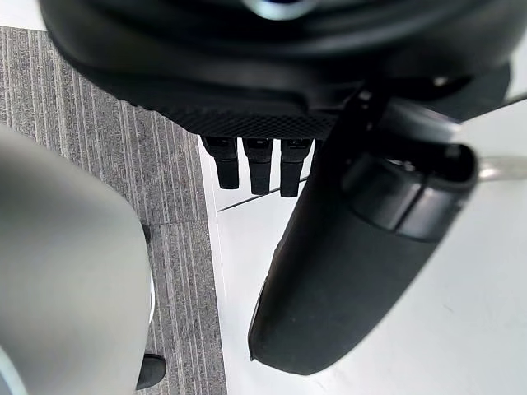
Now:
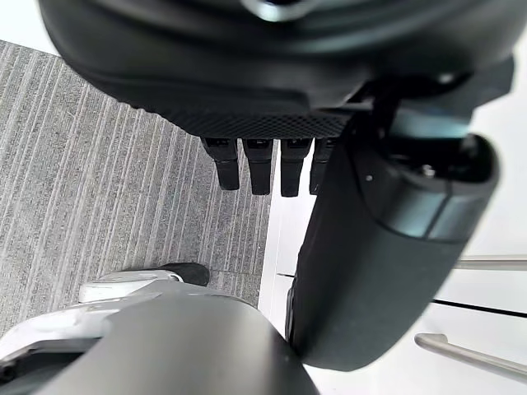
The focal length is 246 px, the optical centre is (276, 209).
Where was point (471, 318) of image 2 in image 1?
hidden
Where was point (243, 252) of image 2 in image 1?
[181, 200]
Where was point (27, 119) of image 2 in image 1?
out of view
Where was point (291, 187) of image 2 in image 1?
on the gripper
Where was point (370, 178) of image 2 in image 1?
moved
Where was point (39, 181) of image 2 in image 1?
out of view
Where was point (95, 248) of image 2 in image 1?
hidden
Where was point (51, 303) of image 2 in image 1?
out of view
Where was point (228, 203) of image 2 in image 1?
[149, 152]
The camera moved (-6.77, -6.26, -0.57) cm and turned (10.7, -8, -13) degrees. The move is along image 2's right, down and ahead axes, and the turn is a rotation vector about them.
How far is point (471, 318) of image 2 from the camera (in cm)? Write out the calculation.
In image 1: hidden, so can't triangulate
Depth ≈ 19.4 cm
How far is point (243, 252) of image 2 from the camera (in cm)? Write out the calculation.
In image 1: (181, 200)
Lens distortion: small
With the camera's turn undone = (181, 200) rotated by (-10.7, 8, 13) degrees = (217, 229)
Parallax in x = 217 - 243 = -26 px
Pixels from centre = 217 - 276 = -59 px
Depth = (focal length · move right - pixels from centre · move ahead) / parallax = (246 · (-6.77) - (-59) · (-0.57)) / (-26) = (-1665.42 - 33.63) / (-26) = -1699.05 / (-26) = 65.3 cm
